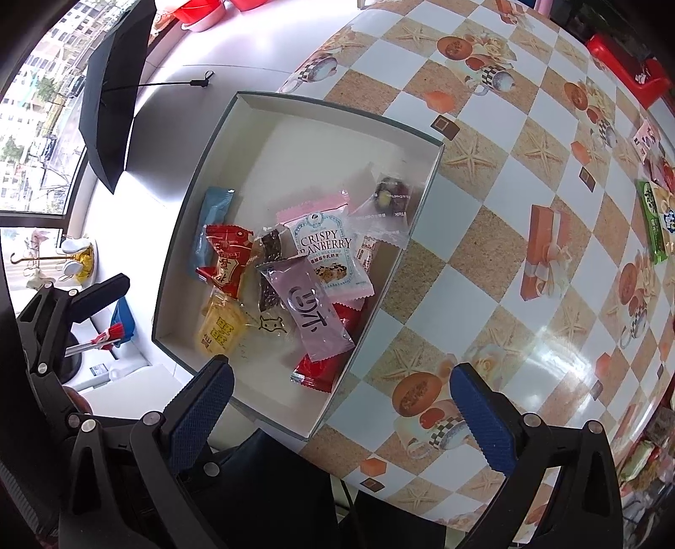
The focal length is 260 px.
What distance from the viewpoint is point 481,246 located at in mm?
204

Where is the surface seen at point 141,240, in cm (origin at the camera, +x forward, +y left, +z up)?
(98.4, 96.7, 23.2)

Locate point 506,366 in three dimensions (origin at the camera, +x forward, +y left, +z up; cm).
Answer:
(20.5, -15.9, -7.5)

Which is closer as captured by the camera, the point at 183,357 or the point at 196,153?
the point at 183,357

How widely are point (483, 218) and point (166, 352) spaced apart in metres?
0.34

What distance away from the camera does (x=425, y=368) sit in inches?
8.75

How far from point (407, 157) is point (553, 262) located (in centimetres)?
17.3

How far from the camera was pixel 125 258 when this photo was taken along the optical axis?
1029mm

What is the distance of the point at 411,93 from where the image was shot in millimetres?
201

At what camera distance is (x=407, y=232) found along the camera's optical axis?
0.18 meters

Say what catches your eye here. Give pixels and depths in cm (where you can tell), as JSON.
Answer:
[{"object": "lilac packet", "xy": [312, 312], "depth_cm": 18.9}, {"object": "box", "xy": [337, 113], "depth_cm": 19.3}, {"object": "green packet", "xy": [653, 220]}]

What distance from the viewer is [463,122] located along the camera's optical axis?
19.4cm

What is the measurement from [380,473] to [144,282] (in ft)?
4.19

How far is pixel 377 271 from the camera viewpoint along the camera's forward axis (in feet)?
0.70

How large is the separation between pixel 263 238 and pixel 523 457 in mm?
224

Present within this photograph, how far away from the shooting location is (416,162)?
20.6 cm

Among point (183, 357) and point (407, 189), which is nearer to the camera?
point (407, 189)

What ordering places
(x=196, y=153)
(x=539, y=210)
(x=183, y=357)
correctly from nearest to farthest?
(x=539, y=210)
(x=183, y=357)
(x=196, y=153)
